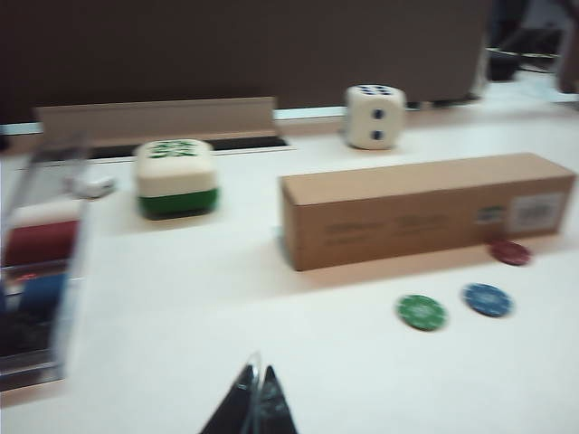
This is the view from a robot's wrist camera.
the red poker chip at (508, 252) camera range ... 0.399 m
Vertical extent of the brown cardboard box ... 0.067 m
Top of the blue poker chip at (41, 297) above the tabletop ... 0.037 m
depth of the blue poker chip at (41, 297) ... 0.288 m
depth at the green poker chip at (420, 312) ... 0.325 m
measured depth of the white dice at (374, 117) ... 0.614 m
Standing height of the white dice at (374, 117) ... 0.081 m
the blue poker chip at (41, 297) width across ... 0.026 m
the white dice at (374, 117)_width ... 0.087 m
